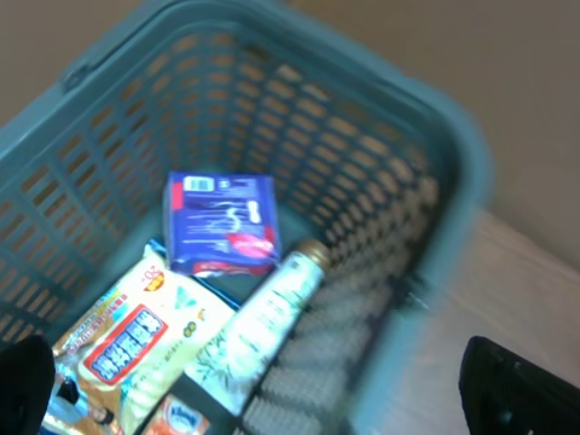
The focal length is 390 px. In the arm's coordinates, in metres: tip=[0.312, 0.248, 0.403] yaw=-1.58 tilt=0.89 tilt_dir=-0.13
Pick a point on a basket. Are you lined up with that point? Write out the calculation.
Basket: pixel (442, 127)
Where the gripper would land if lowered straight down: (199, 387)
Offset right in the picture ≈ 0.174 m
Offset up in the picture ≈ 0.188 m
Picture right, in the arm's axes = (cos(yaw), sin(yaw)) = (cos(-1.58), sin(-1.58)) = (-0.009, -1.000)
Picture up, in the arm's axes = (-sin(yaw), cos(yaw)) = (1.000, -0.009)
Move = offset right · picture right + offset up · picture up = 0.174 · (-0.009, -1.000) + 0.188 · (1.000, -0.009) = (0.186, -0.176) m
New position = tip + move = (0.312, 0.248) + (0.186, -0.176) = (0.498, 0.072) m
Length of the move = √(0.186² + (-0.176)²) = 0.256 m
Lined up (within 0.02 m)? 0.256 ≥ 0.02, so no
